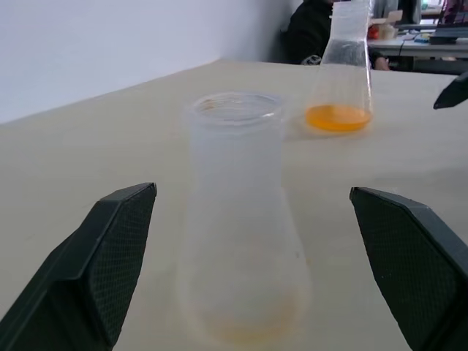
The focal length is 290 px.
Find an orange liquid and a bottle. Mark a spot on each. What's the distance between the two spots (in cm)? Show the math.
Orange liquid: pixel (329, 117), depth ≈ 40.4 cm
Bottle: pixel (340, 104), depth ≈ 39.6 cm
Difference in the image plane ≈ 2.1 cm
Depth difference = 40.4 - 39.6 = 0.8 cm
Distance = sqrt(difference in the image plane^2 + depth difference^2) = sqrt(2.1^2 + 0.8^2) = 2.2 cm
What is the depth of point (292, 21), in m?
1.070
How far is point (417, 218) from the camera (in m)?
0.070
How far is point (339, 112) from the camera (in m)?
0.398
